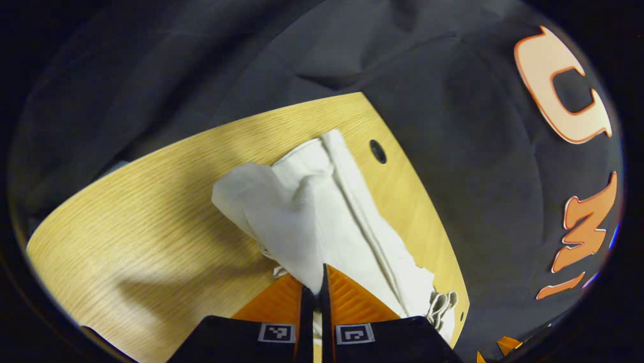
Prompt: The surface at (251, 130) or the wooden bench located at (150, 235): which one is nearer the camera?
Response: The wooden bench located at (150, 235) is in front.

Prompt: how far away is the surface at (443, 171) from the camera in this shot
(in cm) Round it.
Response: Maybe 46cm.

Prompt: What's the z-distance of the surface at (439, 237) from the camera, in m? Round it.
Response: Looks like 0.48m.

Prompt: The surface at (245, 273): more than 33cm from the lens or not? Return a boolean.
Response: false

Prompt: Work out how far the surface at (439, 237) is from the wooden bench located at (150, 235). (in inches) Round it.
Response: Best guess: 24in.

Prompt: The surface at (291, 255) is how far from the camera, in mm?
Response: Its depth is about 122mm.

